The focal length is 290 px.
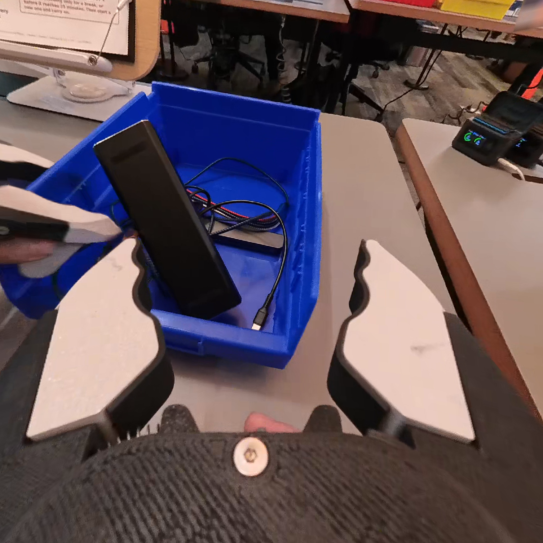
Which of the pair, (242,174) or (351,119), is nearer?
(242,174)

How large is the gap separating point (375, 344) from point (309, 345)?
0.643ft

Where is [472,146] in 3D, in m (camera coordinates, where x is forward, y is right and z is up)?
(0.508, 0.338, 0.214)

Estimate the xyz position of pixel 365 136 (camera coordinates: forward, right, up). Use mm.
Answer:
(554, 176, 261)

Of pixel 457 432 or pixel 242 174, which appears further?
pixel 242 174

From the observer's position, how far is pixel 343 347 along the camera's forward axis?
0.077 metres

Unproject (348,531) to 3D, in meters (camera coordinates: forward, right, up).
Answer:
(0.046, 0.011, -0.037)

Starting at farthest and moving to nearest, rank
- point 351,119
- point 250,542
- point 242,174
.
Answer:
point 351,119, point 242,174, point 250,542

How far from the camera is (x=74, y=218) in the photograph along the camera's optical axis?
7.29 inches

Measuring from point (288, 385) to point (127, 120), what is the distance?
31.0cm

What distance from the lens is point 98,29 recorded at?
0.343 meters

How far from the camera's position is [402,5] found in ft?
4.028

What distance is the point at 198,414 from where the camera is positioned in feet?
0.722

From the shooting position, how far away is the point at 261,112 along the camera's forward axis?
35.1cm

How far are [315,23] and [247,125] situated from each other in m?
1.430

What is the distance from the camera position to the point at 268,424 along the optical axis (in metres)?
0.216

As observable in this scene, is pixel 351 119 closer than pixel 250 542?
No

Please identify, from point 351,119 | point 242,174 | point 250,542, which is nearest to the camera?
point 250,542

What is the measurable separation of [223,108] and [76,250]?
0.838 ft

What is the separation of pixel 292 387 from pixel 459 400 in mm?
190

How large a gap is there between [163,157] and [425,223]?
39.5cm

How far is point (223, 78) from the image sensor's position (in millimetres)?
2258

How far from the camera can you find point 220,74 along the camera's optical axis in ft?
6.934
